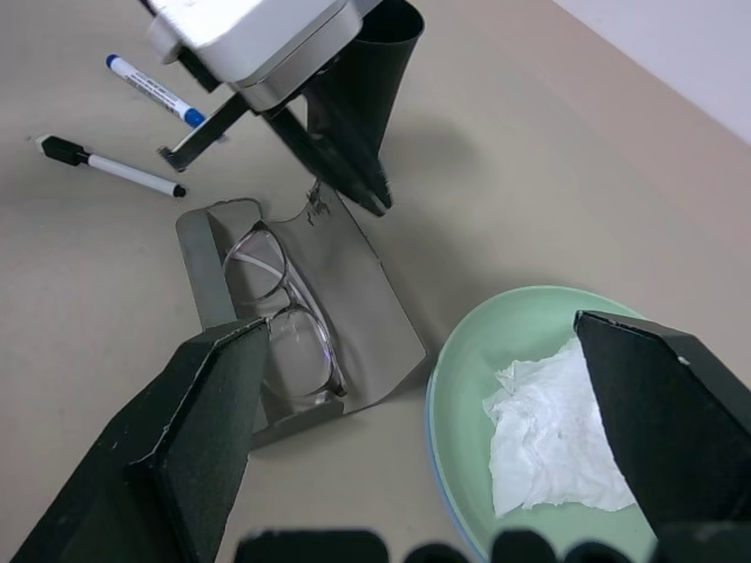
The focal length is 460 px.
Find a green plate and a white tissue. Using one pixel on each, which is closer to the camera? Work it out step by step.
Green plate: pixel (525, 323), depth ≈ 30.6 cm
White tissue: pixel (552, 456), depth ≈ 25.5 cm
Comparison: 25.5 < 30.6
Closer: white tissue
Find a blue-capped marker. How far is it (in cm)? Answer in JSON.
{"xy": [119, 65], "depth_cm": 39.6}
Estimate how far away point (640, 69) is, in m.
0.592
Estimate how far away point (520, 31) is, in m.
0.597
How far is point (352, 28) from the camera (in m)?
0.131
